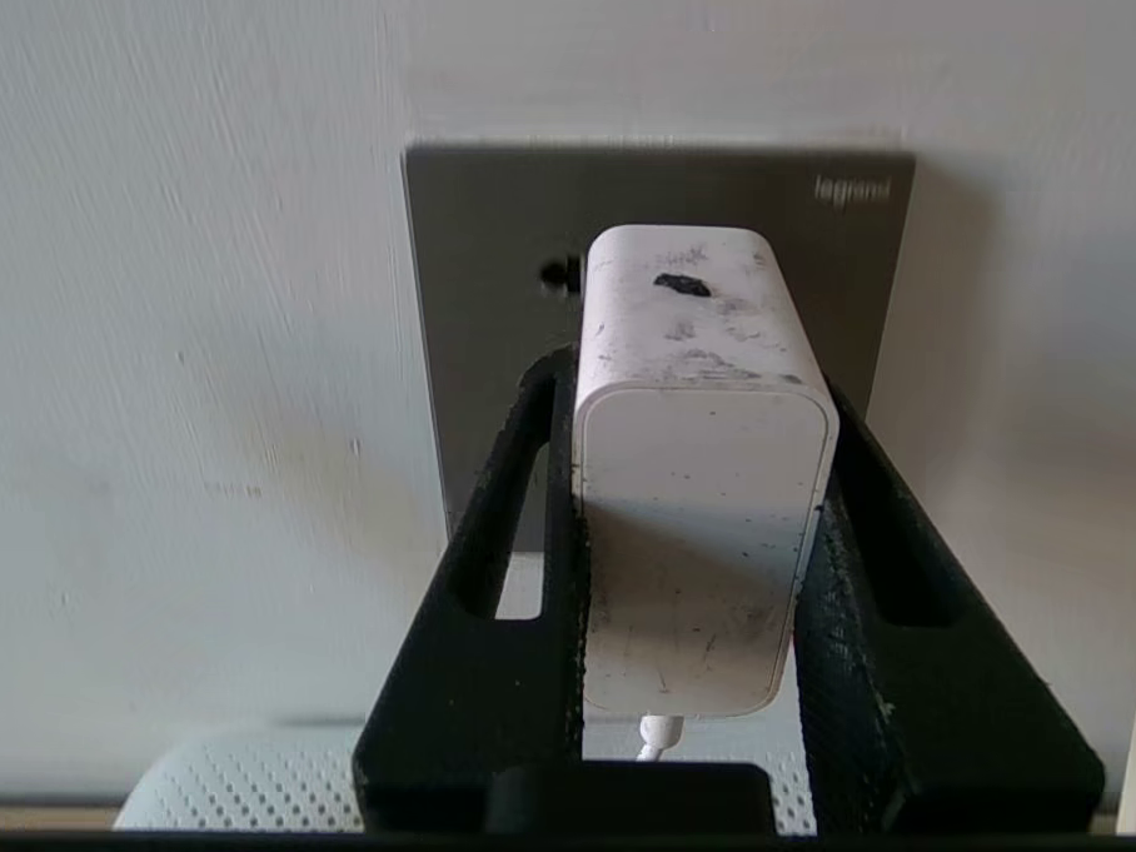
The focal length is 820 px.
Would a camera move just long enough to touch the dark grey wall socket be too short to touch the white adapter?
No
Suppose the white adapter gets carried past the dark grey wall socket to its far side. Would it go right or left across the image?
Left
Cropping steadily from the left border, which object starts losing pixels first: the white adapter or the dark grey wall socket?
The dark grey wall socket
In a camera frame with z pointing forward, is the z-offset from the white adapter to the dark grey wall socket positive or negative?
Positive
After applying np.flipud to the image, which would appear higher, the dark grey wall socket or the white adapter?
The white adapter
